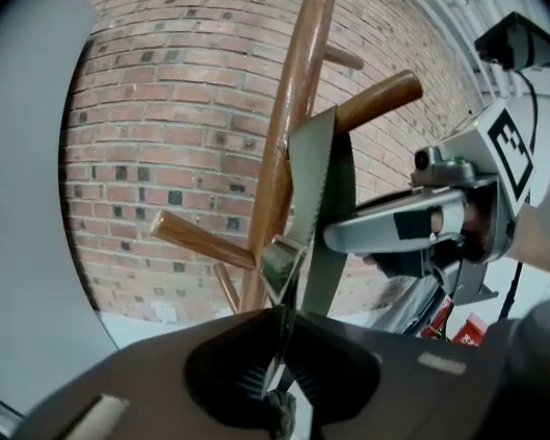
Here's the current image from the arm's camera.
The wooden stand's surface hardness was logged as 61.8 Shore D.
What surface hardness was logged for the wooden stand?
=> The logged surface hardness of the wooden stand is 61.8 Shore D.
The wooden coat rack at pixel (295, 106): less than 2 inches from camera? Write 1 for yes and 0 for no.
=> 0
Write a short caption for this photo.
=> Grippers handling a strap on a wooden stand
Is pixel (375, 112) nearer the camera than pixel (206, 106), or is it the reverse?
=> Pixel (375, 112).
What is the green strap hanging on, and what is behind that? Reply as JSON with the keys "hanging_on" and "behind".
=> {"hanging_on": "wooden peg", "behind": "brick wall"}
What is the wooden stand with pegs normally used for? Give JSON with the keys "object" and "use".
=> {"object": "wooden stand with pegs", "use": "hanging up coats, hats and bags"}
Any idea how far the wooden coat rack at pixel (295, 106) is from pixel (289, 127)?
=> About 0.7 inches.
